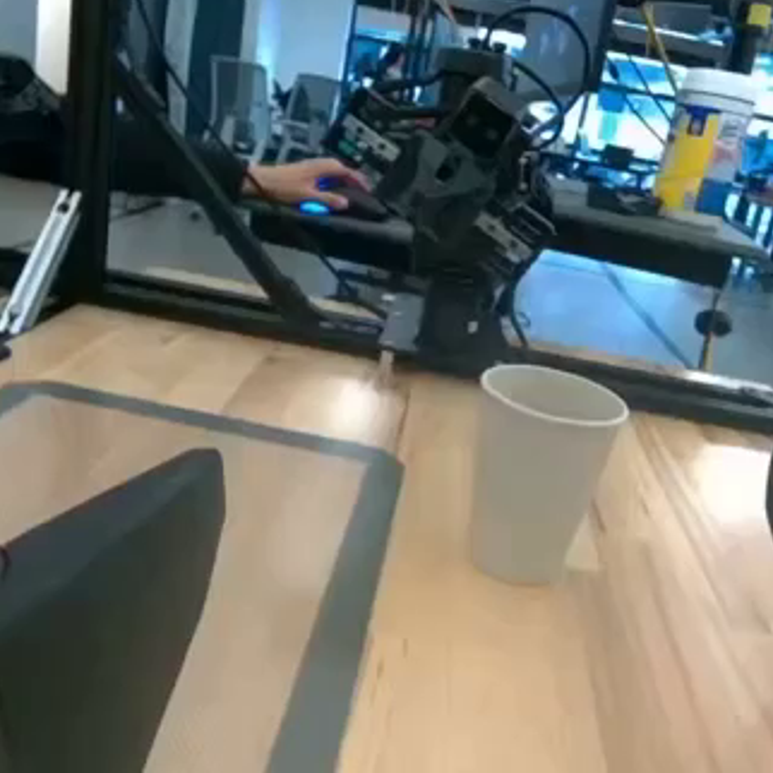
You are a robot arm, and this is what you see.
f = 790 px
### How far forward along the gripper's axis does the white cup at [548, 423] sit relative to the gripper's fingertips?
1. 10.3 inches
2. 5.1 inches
1

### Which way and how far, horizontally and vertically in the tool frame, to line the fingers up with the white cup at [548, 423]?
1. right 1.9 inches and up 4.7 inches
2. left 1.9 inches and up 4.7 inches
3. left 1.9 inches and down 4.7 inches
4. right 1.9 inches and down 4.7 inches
4

